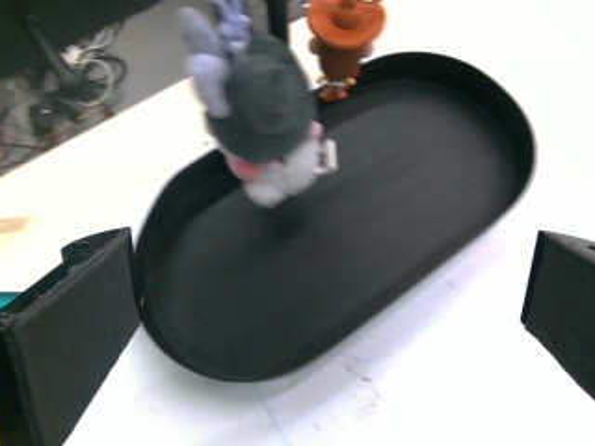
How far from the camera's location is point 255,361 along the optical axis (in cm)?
25.5

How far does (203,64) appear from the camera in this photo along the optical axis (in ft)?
0.533

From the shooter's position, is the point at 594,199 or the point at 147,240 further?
the point at 594,199

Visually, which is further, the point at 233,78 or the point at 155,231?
the point at 155,231

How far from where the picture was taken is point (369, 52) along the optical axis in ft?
0.720

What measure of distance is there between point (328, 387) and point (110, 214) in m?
0.201

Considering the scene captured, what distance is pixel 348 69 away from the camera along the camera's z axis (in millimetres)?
230

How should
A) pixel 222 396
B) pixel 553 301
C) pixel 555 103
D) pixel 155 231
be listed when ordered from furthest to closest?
pixel 555 103 → pixel 155 231 → pixel 222 396 → pixel 553 301

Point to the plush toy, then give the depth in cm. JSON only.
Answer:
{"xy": [263, 112], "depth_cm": 18.0}

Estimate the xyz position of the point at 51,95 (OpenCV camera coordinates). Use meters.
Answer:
(-0.697, -0.360, 1.120)

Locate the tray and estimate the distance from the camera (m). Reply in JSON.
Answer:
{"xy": [415, 231], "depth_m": 0.286}

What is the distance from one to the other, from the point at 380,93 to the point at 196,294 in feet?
0.702

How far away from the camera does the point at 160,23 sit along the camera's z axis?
124.7cm

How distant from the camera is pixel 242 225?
11.45 inches

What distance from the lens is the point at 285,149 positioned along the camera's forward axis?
0.203 metres

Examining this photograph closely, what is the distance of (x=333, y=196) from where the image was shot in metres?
0.298

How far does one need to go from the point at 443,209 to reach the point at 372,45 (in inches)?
5.19

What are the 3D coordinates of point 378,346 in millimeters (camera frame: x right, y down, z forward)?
(51, 79, 258)

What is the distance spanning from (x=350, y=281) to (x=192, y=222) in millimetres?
121
